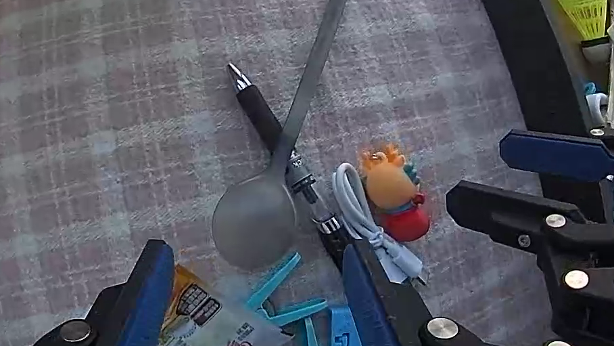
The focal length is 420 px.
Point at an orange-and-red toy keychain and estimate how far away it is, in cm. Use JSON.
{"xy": [393, 194], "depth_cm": 19.4}
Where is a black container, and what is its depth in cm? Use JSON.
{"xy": [523, 46], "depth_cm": 22.7}
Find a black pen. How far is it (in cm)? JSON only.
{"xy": [266, 121], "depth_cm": 20.5}
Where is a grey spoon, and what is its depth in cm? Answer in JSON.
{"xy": [255, 223], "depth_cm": 20.1}
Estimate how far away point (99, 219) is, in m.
0.190
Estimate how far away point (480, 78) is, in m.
0.242
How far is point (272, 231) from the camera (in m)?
0.201
